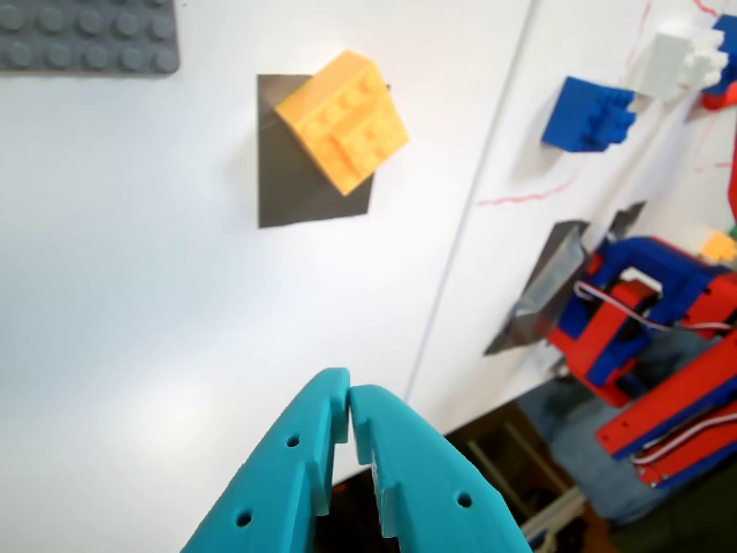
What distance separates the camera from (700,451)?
23.6 cm

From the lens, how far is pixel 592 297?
0.954 ft

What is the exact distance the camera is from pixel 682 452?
243mm

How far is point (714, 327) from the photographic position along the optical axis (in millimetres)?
225

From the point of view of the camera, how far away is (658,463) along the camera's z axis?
0.842ft

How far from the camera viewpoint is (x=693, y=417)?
23.7 centimetres
